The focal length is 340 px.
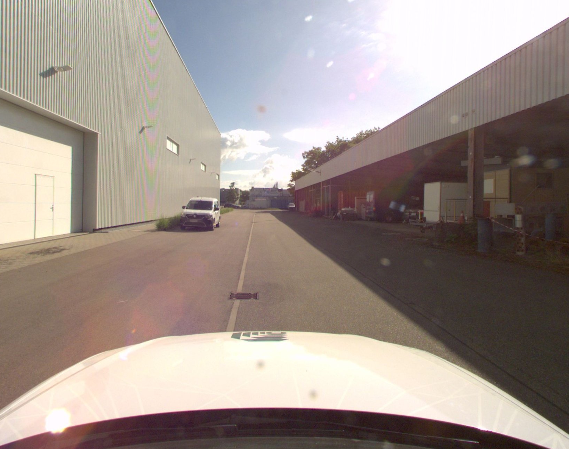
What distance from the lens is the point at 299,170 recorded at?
75.2m

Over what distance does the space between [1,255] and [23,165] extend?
3.99m

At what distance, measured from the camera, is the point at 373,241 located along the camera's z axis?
13.6 meters

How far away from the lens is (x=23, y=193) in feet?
34.1

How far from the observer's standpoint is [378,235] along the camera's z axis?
619 inches

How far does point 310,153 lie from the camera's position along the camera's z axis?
73.5 metres

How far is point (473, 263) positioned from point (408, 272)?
6.87 feet

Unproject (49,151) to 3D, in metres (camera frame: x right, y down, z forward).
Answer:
(-8.82, -2.70, 11.72)

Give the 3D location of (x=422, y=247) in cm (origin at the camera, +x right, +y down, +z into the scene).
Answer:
(431, 69, 1128)

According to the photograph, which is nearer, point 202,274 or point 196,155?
point 202,274

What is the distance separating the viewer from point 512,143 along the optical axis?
19.8m

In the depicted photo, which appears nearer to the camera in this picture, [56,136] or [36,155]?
[36,155]

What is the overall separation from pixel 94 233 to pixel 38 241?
3201 millimetres

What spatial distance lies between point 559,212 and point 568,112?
6831 millimetres

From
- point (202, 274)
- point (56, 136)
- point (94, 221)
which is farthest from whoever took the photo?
point (94, 221)

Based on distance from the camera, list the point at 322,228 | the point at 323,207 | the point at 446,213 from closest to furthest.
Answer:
the point at 446,213, the point at 322,228, the point at 323,207

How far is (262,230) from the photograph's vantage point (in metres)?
18.8

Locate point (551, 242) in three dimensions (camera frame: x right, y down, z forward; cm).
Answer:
(672, 41, 930)

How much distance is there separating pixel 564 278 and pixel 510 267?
1.19m

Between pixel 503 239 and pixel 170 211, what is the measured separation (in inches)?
895

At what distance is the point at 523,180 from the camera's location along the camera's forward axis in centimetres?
1298

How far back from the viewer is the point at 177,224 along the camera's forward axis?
1908 cm
